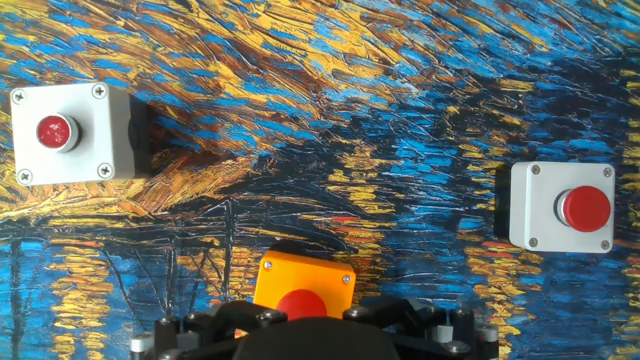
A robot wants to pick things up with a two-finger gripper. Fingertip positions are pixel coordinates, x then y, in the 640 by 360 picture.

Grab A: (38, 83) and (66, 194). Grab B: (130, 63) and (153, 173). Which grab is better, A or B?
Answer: A

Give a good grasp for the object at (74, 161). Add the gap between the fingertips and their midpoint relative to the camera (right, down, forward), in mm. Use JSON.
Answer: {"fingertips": [[64, 80], [70, 193]], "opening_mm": 88, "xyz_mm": [-200, -30, 355]}

